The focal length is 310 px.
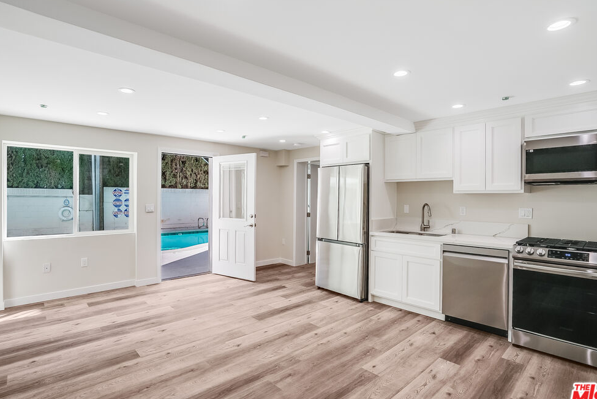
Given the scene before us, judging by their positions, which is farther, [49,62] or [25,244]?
[25,244]

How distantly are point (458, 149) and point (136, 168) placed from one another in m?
4.44

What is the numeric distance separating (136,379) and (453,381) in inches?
94.0

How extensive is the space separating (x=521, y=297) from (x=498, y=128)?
175cm

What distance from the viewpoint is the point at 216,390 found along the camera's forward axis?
2.25 m

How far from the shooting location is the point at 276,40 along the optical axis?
6.62ft

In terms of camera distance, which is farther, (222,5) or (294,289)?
(294,289)

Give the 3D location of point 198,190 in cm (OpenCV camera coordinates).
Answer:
(-347, -30, 1079)

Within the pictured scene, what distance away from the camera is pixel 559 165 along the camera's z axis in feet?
10.0

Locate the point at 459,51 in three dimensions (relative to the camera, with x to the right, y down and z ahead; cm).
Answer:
(109, -101, 217)

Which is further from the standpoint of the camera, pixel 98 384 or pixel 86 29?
pixel 98 384

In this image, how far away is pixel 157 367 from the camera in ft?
8.26

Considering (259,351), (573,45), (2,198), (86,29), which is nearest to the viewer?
(86,29)

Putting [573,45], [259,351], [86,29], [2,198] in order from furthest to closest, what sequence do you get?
[2,198]
[259,351]
[573,45]
[86,29]

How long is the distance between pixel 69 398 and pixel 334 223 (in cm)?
331

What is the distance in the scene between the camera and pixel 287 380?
7.79ft

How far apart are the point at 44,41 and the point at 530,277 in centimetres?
421

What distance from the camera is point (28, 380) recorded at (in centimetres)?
231

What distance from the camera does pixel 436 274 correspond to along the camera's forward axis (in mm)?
3562

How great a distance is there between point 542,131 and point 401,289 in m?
2.23

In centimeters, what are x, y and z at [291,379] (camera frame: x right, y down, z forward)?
(-6, 137, 239)

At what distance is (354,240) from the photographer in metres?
4.23

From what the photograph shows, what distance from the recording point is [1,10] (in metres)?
1.44
